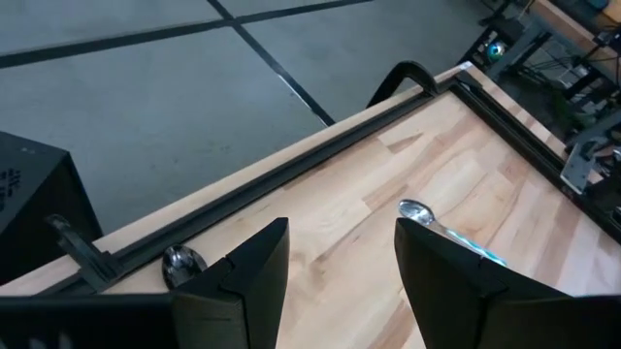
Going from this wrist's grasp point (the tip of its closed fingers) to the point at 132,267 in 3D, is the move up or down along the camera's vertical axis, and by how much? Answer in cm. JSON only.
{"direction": "down", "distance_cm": 6.0}

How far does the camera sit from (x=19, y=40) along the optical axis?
1.351 metres

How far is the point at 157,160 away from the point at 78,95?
1.473ft

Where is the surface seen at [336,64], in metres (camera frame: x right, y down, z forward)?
(0.149, -0.753, 2.087)

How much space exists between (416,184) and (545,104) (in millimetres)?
2791

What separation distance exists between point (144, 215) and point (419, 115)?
1.018 meters

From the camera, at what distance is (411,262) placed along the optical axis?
9.0 cm

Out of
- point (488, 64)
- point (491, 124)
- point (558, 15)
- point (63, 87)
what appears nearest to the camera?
point (491, 124)

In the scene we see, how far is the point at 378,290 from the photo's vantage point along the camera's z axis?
0.364 meters

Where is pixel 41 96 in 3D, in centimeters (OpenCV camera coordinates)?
(-109.4, -32.6, 124.8)

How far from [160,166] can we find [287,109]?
0.720 meters

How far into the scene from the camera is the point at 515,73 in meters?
2.472

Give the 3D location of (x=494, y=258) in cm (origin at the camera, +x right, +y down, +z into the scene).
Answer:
(26.2, 11.7, 45.3)

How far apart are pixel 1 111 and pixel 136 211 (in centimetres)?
63.6

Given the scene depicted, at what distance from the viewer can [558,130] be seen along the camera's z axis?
95.65 inches

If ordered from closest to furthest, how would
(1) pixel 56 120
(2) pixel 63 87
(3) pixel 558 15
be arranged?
(1) pixel 56 120 < (2) pixel 63 87 < (3) pixel 558 15

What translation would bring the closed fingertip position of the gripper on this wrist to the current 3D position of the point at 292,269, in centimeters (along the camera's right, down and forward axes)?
(-3.3, 8.1, 23.2)

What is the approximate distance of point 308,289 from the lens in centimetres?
33.5

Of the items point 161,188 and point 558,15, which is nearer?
point 161,188

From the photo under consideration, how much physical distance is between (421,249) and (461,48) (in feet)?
11.180

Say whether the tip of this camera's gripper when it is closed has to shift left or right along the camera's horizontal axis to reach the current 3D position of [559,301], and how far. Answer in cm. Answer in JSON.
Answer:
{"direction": "right", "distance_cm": 2.4}

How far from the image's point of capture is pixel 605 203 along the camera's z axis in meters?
0.596

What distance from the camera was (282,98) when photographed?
5.679 ft

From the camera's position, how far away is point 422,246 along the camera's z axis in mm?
83

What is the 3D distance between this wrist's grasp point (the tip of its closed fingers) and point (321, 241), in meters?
0.270

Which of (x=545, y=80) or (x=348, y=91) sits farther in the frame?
(x=545, y=80)

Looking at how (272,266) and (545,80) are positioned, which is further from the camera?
(545,80)
